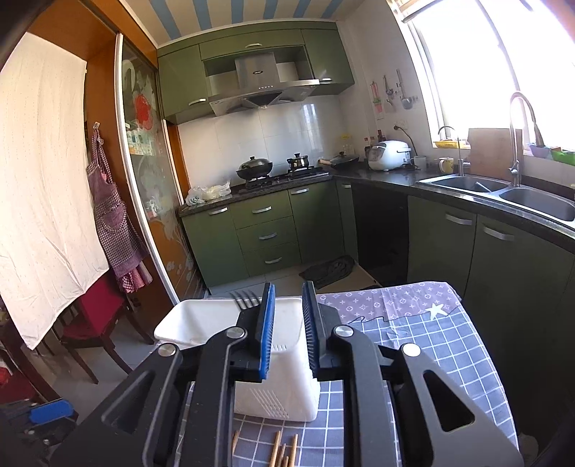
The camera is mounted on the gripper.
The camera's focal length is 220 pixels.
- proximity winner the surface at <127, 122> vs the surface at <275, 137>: surface at <127, 122>
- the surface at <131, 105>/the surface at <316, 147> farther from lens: surface at <316, 147>
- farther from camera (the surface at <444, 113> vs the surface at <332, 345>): surface at <444, 113>
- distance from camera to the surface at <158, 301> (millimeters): 1212
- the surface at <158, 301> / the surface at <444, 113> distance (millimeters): 2280
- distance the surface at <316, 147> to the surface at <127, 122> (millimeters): 1757
